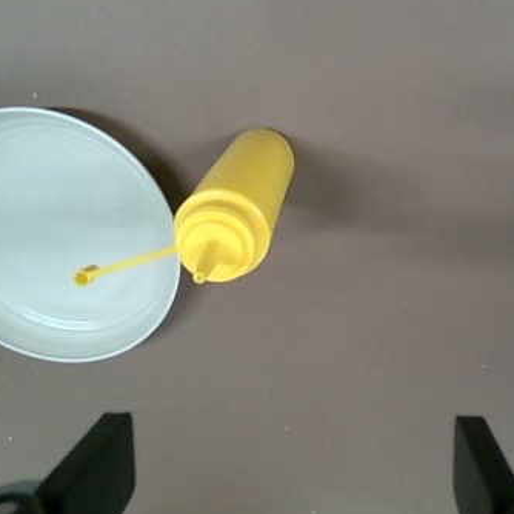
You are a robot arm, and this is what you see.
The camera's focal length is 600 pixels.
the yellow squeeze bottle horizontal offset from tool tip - left: 1.6 in
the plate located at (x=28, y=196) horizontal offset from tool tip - left: 8.3 in
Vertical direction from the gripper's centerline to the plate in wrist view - up
